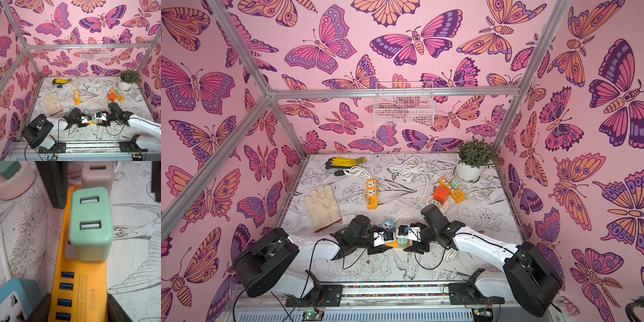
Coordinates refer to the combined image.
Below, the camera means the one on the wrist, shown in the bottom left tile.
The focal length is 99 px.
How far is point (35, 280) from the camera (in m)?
0.13
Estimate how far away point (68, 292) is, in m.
0.08
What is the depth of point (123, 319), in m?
0.06
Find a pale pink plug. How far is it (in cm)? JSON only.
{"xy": [96, 173], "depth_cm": 8.1}
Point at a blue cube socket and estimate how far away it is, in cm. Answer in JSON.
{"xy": [9, 305], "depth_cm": 8.9}
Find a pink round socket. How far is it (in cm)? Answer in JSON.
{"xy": [9, 184], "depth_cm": 18.5}
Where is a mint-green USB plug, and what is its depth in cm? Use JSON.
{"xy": [90, 218], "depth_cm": 6.4}
